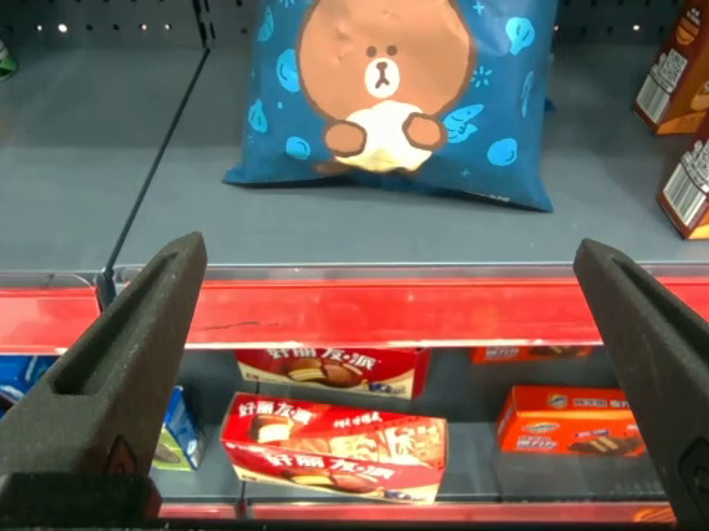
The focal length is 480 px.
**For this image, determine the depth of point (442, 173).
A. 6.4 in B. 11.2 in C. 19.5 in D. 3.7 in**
B

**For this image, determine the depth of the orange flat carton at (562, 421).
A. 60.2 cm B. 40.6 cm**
A

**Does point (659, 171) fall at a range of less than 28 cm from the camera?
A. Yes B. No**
B

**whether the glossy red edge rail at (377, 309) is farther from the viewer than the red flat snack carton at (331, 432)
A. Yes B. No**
B

